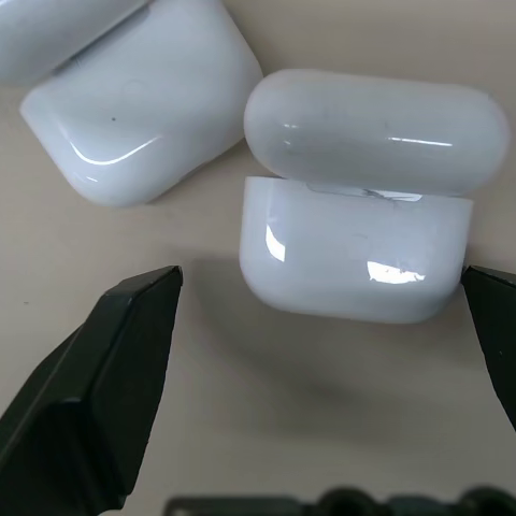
* **the white case real width:** 47 millimetres
